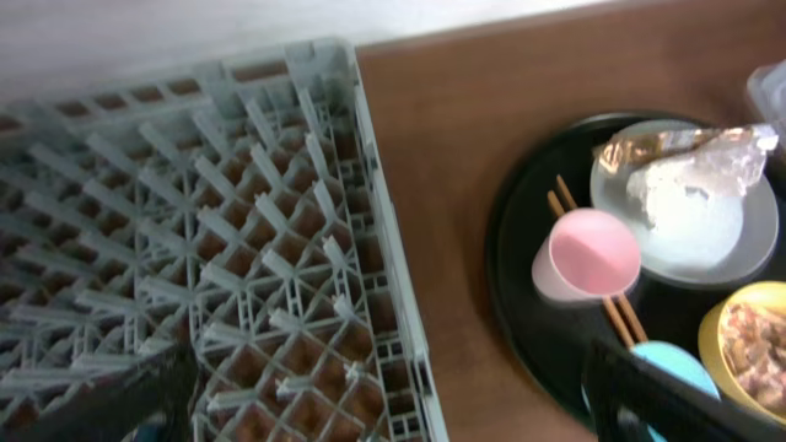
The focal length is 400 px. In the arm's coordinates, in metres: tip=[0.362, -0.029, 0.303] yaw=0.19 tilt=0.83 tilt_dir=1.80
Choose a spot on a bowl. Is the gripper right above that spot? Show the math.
Bowl: pixel (763, 294)
Going straight down, the gripper lands at: (404, 374)
Gap right in the image ~ 0.337 m
Gap up in the image ~ 0.073 m
Image right, in the arm's axes = (cos(yaw), sin(yaw)) = (cos(0.19), sin(0.19)) = (0.982, 0.189)
Image up, in the arm's axes = (-sin(yaw), cos(yaw)) = (-0.189, 0.982)
Move = gap right * image right + gap up * image up = 0.337 * (0.982, 0.189) + 0.073 * (-0.189, 0.982) = (0.317, 0.135) m
New position = tip + move = (0.362, -0.029) + (0.317, 0.135) = (0.679, 0.106) m
Distance to move = sqrt(0.317**2 + 0.135**2) = 0.345 m
Lined up (within 0.02 m)? 0.345 >= 0.02, so no
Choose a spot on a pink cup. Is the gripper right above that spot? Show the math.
Pink cup: pixel (587, 258)
Going straight down, the gripper lands at: (404, 374)
Gap right in the image ~ 0.170 m
Gap up in the image ~ 0.102 m
Image right, in the arm's axes = (cos(yaw), sin(yaw)) = (cos(0.19), sin(0.19)) = (0.982, 0.189)
Image up, in the arm's axes = (-sin(yaw), cos(yaw)) = (-0.189, 0.982)
Move = gap right * image right + gap up * image up = 0.170 * (0.982, 0.189) + 0.102 * (-0.189, 0.982) = (0.148, 0.132) m
New position = tip + move = (0.362, -0.029) + (0.148, 0.132) = (0.510, 0.103) m
Distance to move = sqrt(0.148**2 + 0.132**2) = 0.198 m
Lined up (within 0.02 m)? 0.198 >= 0.02, so no
